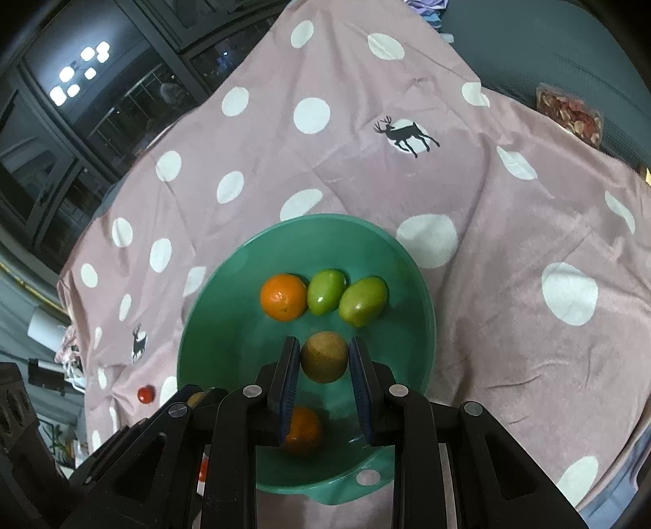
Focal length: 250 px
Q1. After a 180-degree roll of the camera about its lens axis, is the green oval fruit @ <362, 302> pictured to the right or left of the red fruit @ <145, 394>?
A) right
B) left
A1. B

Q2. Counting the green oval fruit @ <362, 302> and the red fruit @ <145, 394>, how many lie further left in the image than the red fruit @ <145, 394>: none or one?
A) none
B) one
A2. A

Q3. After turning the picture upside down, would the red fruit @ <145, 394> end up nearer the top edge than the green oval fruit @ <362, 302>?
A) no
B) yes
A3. B

